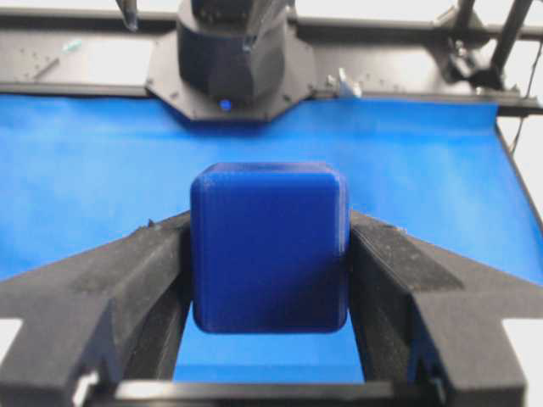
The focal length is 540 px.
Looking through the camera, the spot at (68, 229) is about 50.4 cm away.
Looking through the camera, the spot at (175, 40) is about 66.7 cm away.
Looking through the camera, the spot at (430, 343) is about 8.5 cm away.
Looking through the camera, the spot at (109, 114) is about 60.3 cm away.
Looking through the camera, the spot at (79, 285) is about 9.8 cm away.
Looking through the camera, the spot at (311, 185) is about 12.8 cm away.
